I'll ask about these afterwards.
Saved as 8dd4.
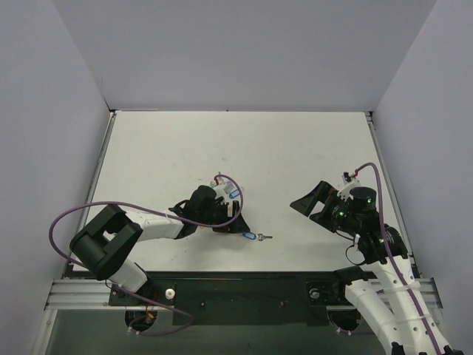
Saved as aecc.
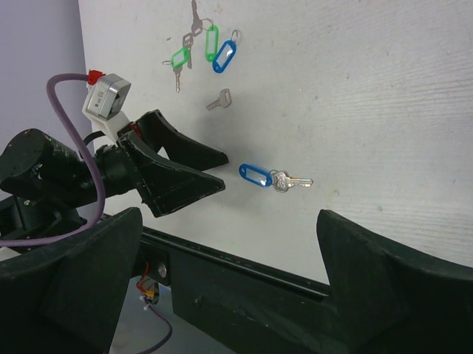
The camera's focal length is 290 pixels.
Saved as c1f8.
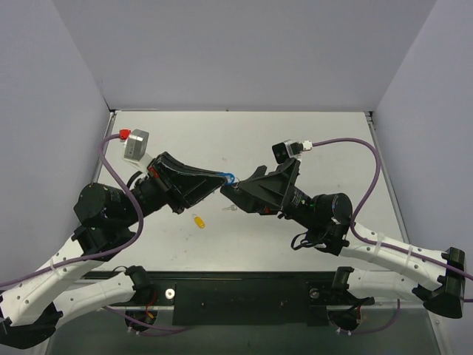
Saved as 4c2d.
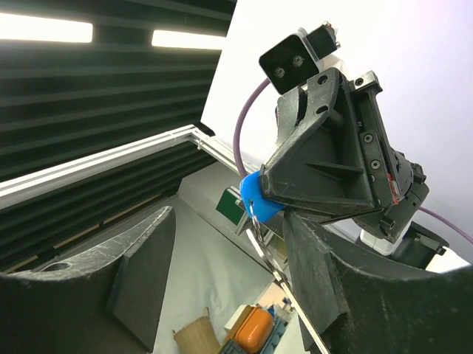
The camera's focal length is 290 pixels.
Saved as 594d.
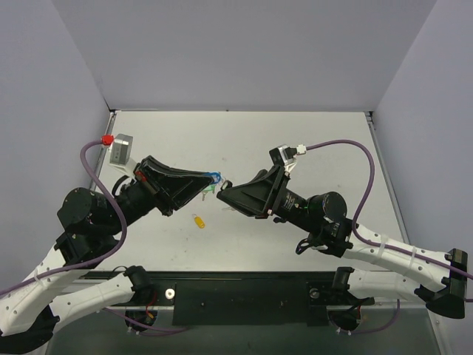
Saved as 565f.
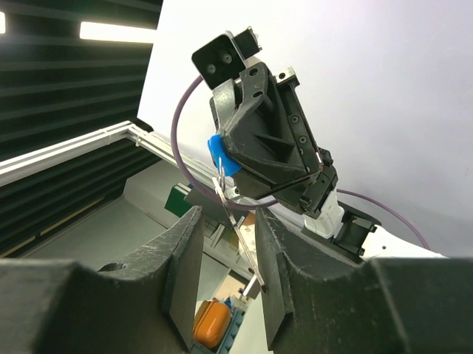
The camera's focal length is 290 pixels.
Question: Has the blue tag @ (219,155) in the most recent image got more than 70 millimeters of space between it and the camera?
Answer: Yes

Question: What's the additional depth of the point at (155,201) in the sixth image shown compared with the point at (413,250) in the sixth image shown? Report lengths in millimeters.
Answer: 2911 millimeters

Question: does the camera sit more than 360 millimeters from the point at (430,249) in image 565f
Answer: Yes

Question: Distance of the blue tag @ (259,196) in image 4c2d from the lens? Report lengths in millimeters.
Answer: 133 millimeters

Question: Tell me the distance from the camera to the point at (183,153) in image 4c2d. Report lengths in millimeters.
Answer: 3526 millimeters

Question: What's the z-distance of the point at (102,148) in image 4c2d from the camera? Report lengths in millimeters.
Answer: 2636 millimeters

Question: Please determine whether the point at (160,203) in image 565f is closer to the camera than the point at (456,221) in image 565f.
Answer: No

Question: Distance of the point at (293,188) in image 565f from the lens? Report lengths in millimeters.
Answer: 340 millimeters

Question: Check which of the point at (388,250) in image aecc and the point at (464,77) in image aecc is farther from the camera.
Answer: The point at (464,77) in image aecc

